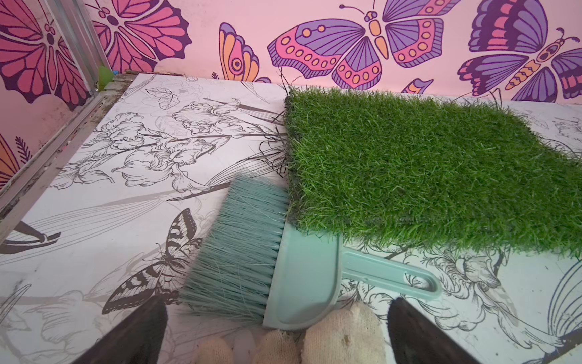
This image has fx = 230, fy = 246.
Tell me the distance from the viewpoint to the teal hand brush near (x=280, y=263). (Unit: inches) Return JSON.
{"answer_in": 7.1}

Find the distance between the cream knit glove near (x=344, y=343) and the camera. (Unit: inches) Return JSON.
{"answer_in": 5.6}

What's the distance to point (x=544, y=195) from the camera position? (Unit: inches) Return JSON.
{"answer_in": 9.1}

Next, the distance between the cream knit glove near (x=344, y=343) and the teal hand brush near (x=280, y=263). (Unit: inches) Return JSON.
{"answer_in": 2.6}

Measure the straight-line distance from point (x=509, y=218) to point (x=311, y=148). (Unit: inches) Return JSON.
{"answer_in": 7.3}

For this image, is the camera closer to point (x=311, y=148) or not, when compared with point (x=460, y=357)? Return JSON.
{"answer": false}

